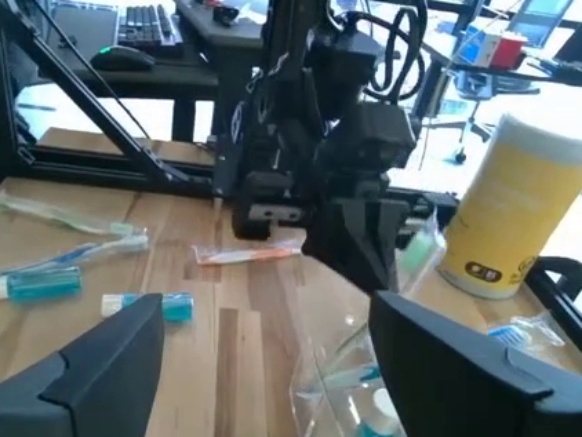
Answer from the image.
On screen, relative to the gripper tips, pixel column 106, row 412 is lower.
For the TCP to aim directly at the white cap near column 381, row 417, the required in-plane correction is 86 mm right and 160 mm down.
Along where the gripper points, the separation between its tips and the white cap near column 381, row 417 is 133 mm.
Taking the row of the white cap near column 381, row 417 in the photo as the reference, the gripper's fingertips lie above it.
